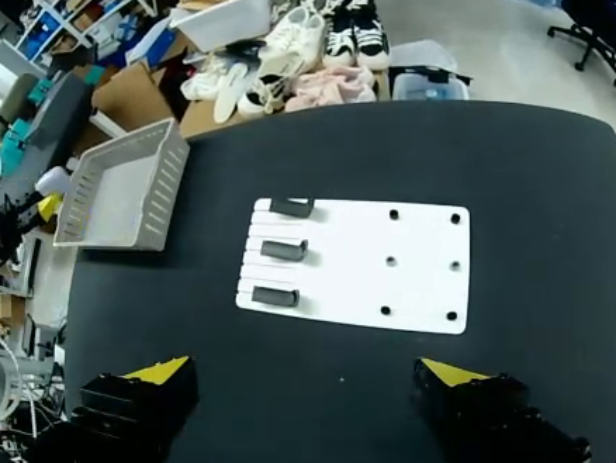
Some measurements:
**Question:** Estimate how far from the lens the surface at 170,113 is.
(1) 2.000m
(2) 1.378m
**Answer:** 2

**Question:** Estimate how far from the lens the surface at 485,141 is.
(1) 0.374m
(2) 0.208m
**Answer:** 1

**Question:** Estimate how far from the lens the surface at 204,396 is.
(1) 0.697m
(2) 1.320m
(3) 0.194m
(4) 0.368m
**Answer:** 4

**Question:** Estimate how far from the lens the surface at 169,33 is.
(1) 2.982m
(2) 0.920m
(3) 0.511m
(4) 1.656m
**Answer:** 4

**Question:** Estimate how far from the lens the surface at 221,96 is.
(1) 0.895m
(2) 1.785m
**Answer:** 1

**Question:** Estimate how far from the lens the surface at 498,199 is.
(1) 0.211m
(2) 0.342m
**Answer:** 2

